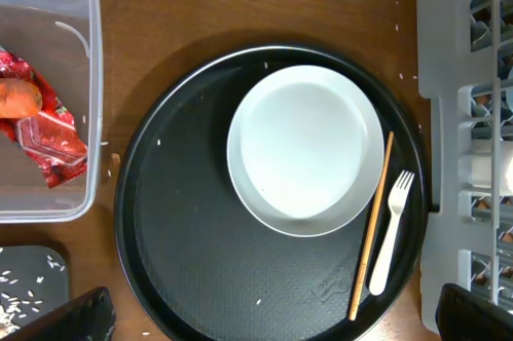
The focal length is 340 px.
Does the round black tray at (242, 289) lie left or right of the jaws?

The side of the gripper that the round black tray at (242, 289) is on is the left.

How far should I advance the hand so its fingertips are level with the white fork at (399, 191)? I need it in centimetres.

Along the gripper's pointing direction, the white fork at (399, 191) lies ahead of the fingertips by 30.4 cm.

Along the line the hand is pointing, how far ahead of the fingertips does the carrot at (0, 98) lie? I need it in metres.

The fingertips would draw even with the carrot at (0, 98) after a forward move of 0.196 m.

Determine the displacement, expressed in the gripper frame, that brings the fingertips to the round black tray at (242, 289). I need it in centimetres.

The TCP reaches the round black tray at (242, 289) after a tool-frame translation of 4.0 cm left, 19.4 cm down and 21.1 cm forward.

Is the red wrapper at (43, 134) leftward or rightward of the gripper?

For alignment with the red wrapper at (43, 134), the direction of travel is left.

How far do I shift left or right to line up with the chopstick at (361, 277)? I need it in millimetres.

Measured left/right from the fingertips, the chopstick at (361, 277) sits 104 mm right.

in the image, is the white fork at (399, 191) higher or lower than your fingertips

In the image, the white fork at (399, 191) appears higher than the fingertips.

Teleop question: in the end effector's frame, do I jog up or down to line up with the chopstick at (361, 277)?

In the gripper frame, pointing straight at the chopstick at (361, 277) requires the gripper to move down.

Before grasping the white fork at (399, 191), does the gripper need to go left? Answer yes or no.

No

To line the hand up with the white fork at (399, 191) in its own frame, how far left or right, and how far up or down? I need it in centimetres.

In the gripper frame, pointing the fingers straight at the white fork at (399, 191) calls for a shift of 15.3 cm right and 12.0 cm down.

